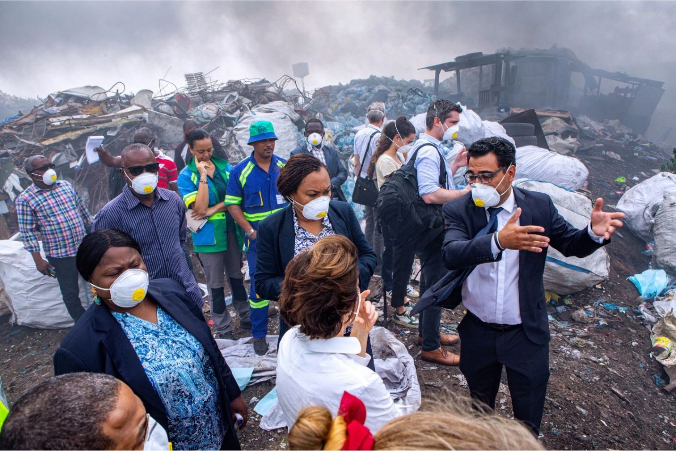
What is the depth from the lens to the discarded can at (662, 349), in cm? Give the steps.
Edge pixels: (651, 347), (675, 347)
Physical span across the line of sight ≈ 23.7 cm
Span in the image = 675 - 651 = 24 px
Focal length ≈ 370 px
Depth = focal length × physical span / span in the image = 370 × 23.7 / 24 = 365.4 cm
